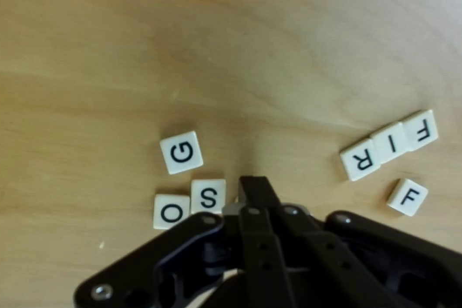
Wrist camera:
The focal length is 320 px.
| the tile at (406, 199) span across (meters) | 0.019 |
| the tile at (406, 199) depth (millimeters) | 190 |
